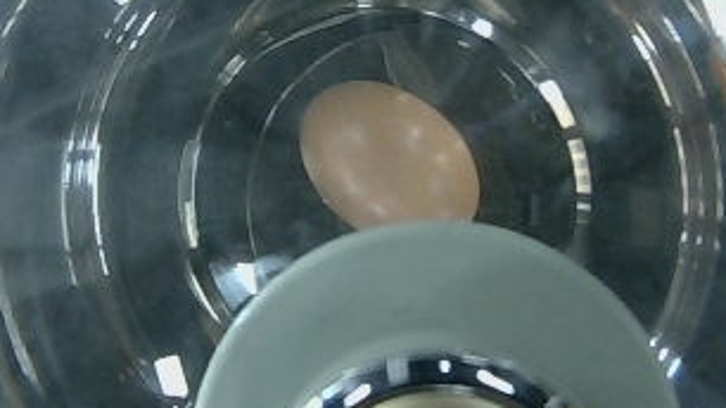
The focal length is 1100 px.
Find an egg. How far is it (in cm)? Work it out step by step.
Pixel: (385, 162)
Endpoints: (303, 159), (466, 145)
Span in the image = √((466 − 303)² + (159 − 145)²) = 164 px
Real span ≈ 4.6 cm
Distance from the camera = focal length × real span ÷ span in the image = 1100 × 4.6 ÷ 164 = 30.9 cm
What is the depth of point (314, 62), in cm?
29.9
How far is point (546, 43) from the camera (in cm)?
27.4
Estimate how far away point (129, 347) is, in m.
0.274
